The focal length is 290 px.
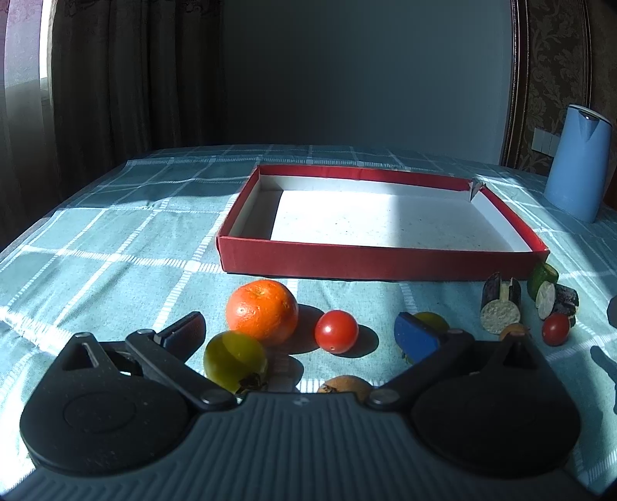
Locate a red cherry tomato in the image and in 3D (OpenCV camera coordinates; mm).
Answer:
(336,331), at (20, 49, 159)

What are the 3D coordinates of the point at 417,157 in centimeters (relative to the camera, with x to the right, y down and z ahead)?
(26.2, -19.8, 59.0)

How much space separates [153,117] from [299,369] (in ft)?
3.288

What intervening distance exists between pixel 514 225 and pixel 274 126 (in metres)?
1.130

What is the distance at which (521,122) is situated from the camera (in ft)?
2.496

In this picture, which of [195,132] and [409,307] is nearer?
[409,307]

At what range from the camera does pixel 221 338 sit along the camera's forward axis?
13.9 cm

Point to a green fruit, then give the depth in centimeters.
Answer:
(234, 356), 13.1 centimeters

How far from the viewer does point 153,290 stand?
0.673 feet

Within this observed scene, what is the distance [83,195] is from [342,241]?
17.18 inches

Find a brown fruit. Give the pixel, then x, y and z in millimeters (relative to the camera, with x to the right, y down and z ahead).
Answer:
(344, 384), at (20, 64, 120)

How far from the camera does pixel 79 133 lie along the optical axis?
62.7 centimetres

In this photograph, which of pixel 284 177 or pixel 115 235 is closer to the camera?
pixel 115 235

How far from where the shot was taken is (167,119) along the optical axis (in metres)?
0.868

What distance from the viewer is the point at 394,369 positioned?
0.509 ft

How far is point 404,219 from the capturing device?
1.038ft

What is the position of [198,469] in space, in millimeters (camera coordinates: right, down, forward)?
(-18, 40, 37)

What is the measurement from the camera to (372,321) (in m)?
0.189

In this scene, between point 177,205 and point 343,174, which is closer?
point 177,205

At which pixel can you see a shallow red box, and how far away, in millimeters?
(381, 262), 212 millimeters

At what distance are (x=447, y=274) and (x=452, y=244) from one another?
7.6cm
